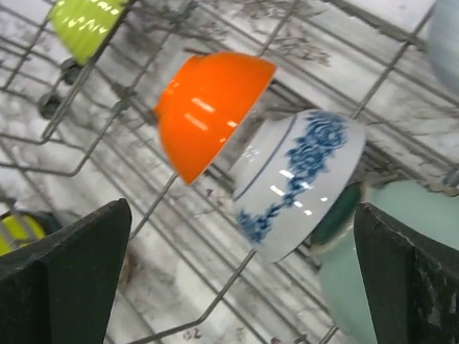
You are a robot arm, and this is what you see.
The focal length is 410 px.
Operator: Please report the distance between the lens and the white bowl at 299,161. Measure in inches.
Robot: roughly 9.4 inches
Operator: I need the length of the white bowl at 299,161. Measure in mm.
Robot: roughly 97 millimetres
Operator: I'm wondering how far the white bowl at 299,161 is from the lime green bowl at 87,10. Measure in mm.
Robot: roughly 269 millimetres
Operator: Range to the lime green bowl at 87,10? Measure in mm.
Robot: roughly 379 millimetres
